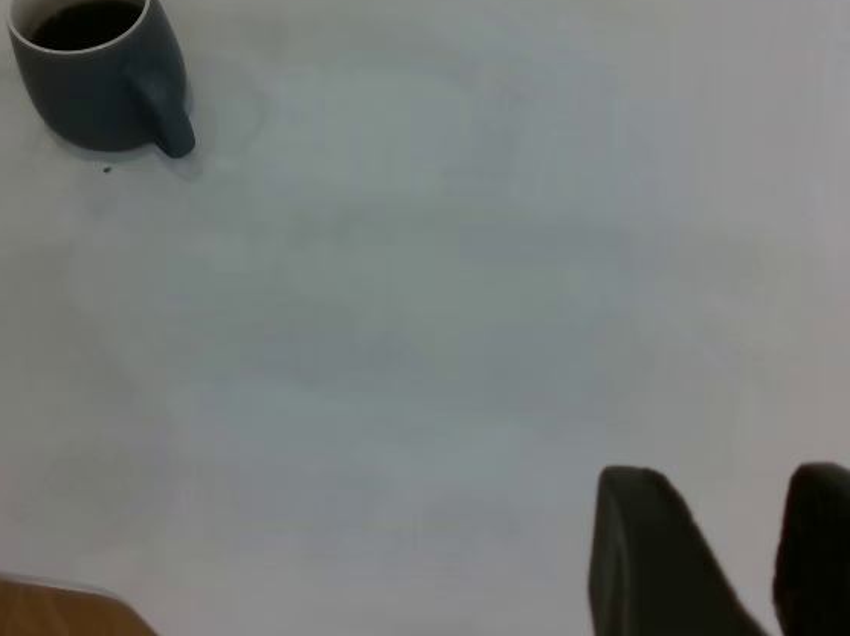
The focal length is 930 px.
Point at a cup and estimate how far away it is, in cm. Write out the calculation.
Position in the image: (95, 78)
Endpoints: (25, 85), (176, 42)
Span in pixels = sqrt((176 - 25)**2 + (85 - 42)**2) = 157 px
Actual span ~ 9.1 cm
Distance = focal length * actual span / span in pixels = 930 * 9.1 / 157 = 53.9 cm
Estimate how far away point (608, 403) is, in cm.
50.6
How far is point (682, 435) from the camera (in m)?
0.498
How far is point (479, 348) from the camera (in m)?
0.521
